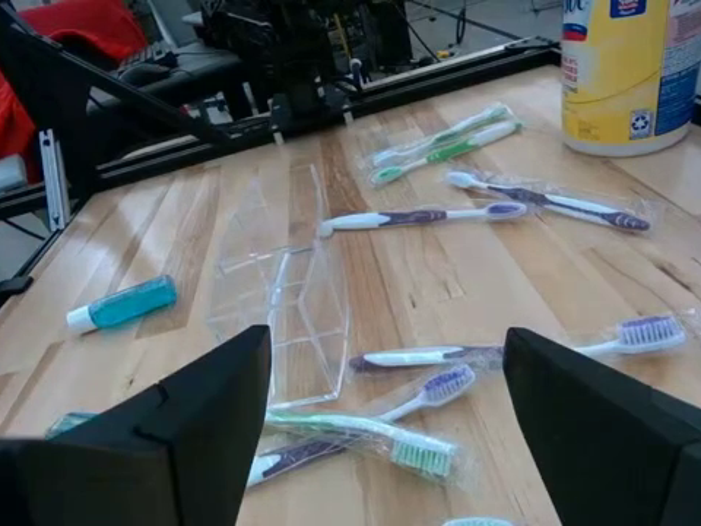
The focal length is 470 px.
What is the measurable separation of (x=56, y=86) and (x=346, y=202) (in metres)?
0.456

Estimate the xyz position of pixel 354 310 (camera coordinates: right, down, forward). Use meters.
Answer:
(0.003, 0.035, 0.351)

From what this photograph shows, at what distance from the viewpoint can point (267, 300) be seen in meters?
0.387

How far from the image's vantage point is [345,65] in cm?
77.9

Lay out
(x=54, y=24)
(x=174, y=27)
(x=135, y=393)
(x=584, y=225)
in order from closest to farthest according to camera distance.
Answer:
(x=135, y=393), (x=584, y=225), (x=54, y=24), (x=174, y=27)

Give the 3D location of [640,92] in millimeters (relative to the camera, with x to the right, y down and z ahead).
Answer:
(241, -141, 397)

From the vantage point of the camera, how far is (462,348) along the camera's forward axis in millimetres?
290

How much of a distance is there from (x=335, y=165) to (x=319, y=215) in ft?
0.390

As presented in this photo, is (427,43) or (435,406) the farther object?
(427,43)

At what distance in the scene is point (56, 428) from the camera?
0.319 meters

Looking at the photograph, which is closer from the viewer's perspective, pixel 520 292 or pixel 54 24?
pixel 520 292

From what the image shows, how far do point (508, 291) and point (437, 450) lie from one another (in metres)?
0.139

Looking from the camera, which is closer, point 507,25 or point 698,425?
point 698,425

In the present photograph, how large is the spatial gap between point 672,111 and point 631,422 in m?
0.442

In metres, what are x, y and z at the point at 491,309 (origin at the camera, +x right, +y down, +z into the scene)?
(0.094, 0.031, 0.319)

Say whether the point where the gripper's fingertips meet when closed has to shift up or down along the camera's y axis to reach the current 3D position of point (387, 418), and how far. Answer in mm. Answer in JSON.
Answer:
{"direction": "down", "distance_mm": 67}

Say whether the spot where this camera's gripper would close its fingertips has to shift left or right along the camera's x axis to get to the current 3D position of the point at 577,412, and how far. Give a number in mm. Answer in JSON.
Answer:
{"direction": "right", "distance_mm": 28}

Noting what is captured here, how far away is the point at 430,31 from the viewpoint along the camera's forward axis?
4.693 meters

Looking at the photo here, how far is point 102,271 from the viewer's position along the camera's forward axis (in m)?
0.502

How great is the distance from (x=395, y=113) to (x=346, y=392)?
504mm

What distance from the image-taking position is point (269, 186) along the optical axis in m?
0.580

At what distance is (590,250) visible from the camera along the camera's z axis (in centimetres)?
34.3

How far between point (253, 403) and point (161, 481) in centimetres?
3.5

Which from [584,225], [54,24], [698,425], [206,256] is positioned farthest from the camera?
[54,24]

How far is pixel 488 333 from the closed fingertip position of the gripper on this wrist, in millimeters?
208

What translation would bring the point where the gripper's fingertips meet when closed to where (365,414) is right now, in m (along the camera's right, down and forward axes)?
(0.000, 0.067, 0.163)

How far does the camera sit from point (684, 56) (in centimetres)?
38.4
